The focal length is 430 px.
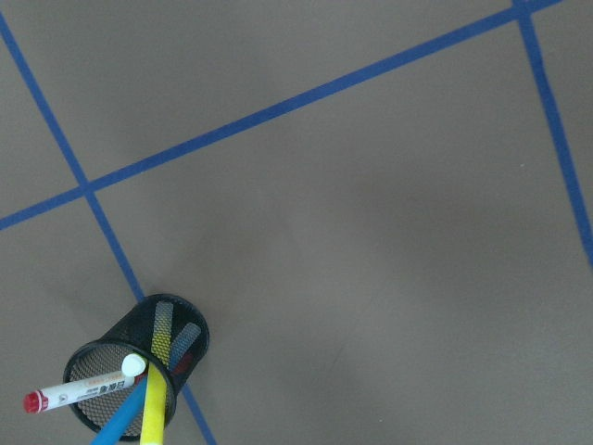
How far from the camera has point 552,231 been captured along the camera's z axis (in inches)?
13.97

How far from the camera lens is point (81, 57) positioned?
1.200ft

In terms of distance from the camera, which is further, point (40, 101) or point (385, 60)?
point (40, 101)

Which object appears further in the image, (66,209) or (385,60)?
(66,209)

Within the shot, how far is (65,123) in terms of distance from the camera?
1.252 ft

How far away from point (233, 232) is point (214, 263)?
0.119ft

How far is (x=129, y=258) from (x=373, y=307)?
23.4cm

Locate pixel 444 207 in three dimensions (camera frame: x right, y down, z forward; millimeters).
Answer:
(124, -12, 361)

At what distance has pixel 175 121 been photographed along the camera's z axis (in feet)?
1.214

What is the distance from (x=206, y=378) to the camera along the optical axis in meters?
0.428

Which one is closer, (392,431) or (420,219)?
(420,219)

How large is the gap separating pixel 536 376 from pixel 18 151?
51.8cm

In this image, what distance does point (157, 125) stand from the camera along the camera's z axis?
0.373m

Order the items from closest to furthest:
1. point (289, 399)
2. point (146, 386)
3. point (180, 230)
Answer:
1. point (146, 386)
2. point (180, 230)
3. point (289, 399)

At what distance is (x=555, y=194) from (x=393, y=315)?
16.9 cm

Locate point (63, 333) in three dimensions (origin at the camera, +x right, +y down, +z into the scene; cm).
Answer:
(-23.8, 11.4, 43.5)

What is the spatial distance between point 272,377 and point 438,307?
0.172m

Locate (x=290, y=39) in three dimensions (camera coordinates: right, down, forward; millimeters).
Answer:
(-5, -146, 343)

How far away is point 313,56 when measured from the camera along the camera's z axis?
0.344m

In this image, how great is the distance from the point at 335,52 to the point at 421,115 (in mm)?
85

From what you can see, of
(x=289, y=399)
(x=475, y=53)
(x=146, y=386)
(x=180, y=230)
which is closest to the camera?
(x=475, y=53)

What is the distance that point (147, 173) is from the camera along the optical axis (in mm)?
384

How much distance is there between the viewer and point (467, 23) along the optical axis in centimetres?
32.6
